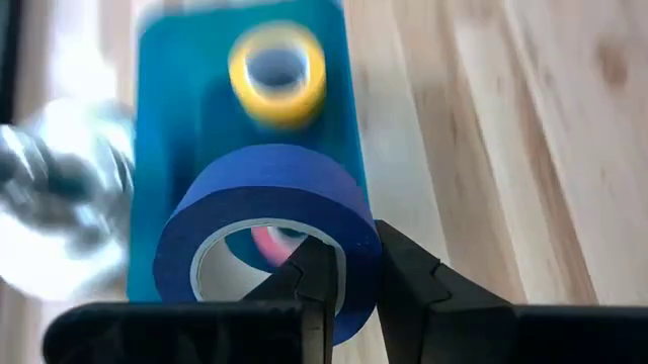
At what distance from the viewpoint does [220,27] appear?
0.224 m

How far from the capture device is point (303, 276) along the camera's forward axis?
68mm

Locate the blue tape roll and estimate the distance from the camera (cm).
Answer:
(273, 218), 7.8 cm

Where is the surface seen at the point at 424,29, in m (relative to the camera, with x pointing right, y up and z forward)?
(0.079, 0.125, 0.263)

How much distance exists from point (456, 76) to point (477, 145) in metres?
0.057

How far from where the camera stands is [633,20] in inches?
10.05

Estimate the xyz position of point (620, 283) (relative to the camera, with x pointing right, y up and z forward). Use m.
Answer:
(0.192, -0.064, 0.212)

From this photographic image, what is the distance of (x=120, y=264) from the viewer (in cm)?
20.5

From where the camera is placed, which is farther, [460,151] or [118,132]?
[460,151]

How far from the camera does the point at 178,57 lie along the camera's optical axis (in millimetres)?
235

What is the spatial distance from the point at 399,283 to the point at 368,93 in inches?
8.00

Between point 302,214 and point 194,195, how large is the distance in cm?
2.6

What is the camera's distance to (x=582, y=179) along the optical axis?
228 millimetres

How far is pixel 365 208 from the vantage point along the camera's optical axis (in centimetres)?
8.7

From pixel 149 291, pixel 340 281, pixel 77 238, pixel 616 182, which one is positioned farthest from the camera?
pixel 616 182

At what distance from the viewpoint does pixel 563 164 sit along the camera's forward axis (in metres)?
0.232

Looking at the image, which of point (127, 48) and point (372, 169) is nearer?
point (372, 169)

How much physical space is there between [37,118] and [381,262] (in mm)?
257
